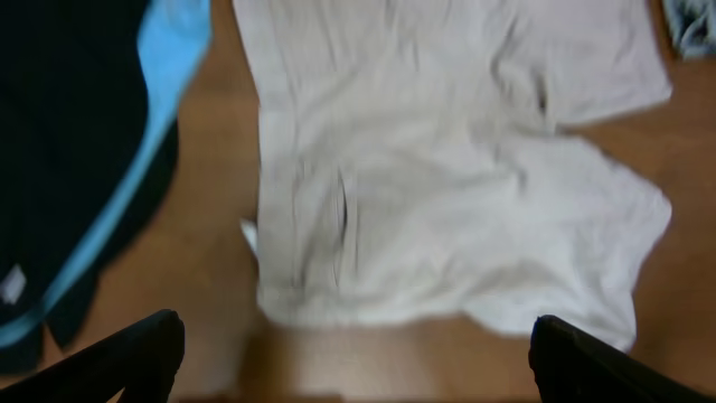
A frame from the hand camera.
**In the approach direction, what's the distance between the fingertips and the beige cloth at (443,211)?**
Something like 12.9 inches.

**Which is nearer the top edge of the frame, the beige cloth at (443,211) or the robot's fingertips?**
The beige cloth at (443,211) is closer to the top edge than the robot's fingertips.

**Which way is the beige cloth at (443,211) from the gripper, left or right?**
Right, no doubt.

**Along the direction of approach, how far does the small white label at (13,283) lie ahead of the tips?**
8.5 inches forward.

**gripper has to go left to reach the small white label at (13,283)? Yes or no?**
Yes.

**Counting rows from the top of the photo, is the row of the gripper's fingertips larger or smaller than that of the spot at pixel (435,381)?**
The row number is smaller for the gripper's fingertips.

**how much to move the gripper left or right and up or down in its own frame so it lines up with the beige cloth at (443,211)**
It's 4.0 inches right and 5.3 inches down in the gripper's frame.

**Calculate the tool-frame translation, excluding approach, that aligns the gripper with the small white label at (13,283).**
Move 13.7 inches left and 6.3 inches down.

